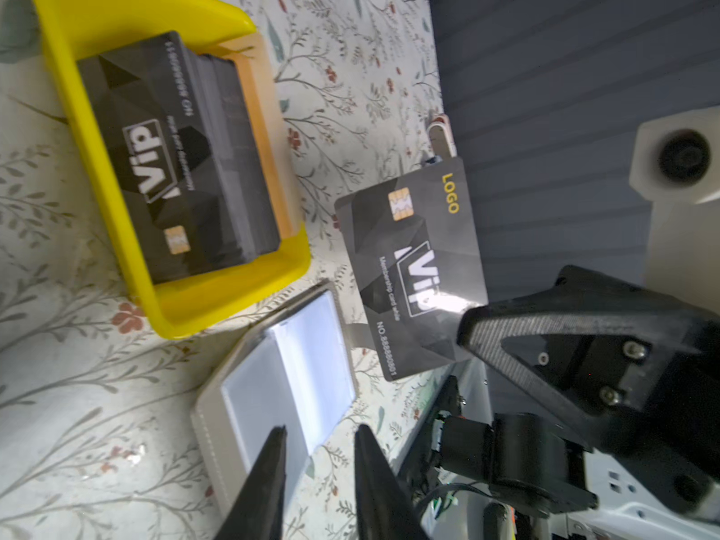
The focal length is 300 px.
1. Moving the yellow tray at pixel x=74, y=93 which way, right or left, would make it less off-centre in the picture?
[A] left
[B] right
B
2. If someone looked at this image through the back of the sheet, on which side of the black VIP card at pixel x=410, y=267 would they see the credit cards at pixel x=176, y=159, right or left?
[A] left
[B] right
B
3. Scanning the image like a line of Arabic text, which would you come to first, the black VIP card at pixel x=410, y=267 or the credit cards at pixel x=176, y=159?
[A] the credit cards
[B] the black VIP card
B
4. If this photo were printed and then turned round through a full circle, which side would the yellow tray at pixel x=74, y=93 be on, left or right?
[A] left
[B] right
A
5. If a level laser beam moves downward across the image from its top, which of the credit cards at pixel x=176, y=159 or the black VIP card at pixel x=410, y=267 does it cross first?
[A] the credit cards
[B] the black VIP card
A
